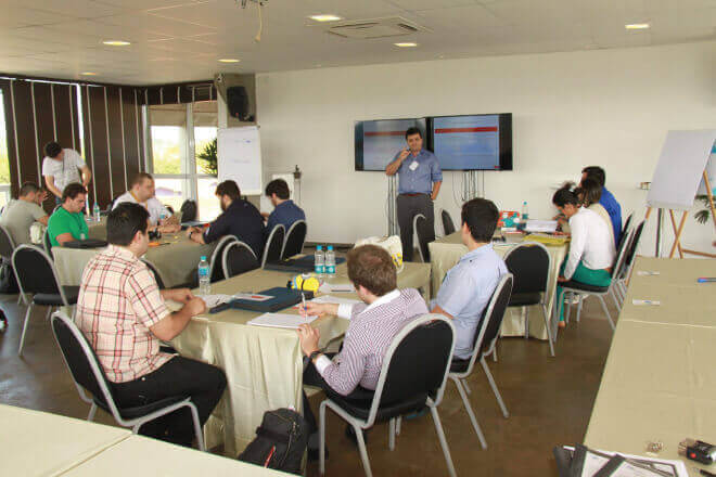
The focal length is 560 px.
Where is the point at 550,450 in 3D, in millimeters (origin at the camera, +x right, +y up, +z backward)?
(957, -1054, -2799)

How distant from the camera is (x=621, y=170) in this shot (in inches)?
277

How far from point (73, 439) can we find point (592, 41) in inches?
262

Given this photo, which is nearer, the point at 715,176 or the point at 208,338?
the point at 208,338

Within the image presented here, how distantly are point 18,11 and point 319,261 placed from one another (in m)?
3.66

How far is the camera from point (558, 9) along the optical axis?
4895 mm

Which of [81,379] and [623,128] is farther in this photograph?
[623,128]

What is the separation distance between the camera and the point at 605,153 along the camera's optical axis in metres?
7.09

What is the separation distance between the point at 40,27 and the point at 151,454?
5.52 metres

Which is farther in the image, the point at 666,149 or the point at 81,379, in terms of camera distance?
the point at 666,149

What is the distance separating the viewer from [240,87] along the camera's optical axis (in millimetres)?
8914

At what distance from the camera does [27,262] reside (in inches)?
157

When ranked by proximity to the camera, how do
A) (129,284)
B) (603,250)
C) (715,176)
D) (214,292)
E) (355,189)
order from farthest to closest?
(355,189), (715,176), (603,250), (214,292), (129,284)

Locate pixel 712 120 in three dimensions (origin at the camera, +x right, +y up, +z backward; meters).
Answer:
(4.10, 1.36, -6.53)

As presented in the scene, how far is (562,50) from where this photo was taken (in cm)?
705

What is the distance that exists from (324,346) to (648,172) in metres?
5.75

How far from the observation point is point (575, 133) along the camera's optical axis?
284 inches

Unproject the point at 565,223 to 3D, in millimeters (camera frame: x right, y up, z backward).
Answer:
(1892, 133, -5129)

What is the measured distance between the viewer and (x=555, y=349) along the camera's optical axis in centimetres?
426

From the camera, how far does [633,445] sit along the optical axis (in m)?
1.35

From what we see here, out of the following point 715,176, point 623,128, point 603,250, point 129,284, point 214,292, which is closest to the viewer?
point 129,284

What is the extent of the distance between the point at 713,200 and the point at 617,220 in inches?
49.2

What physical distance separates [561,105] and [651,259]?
149 inches
